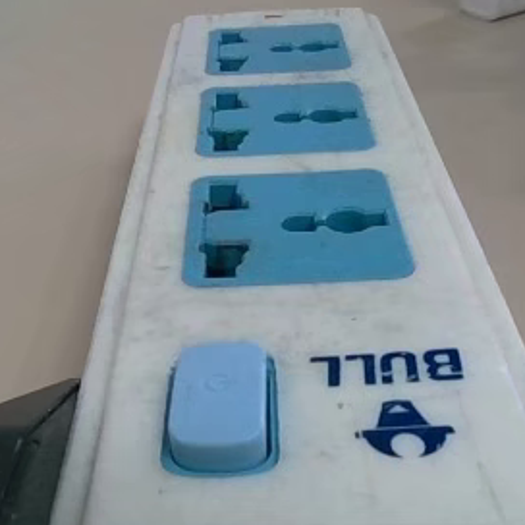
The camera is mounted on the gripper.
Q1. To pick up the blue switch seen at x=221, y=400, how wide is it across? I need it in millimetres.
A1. 11 mm.

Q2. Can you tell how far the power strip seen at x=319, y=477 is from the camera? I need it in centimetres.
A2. 8 cm.

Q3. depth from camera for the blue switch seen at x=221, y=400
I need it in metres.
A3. 0.08 m.

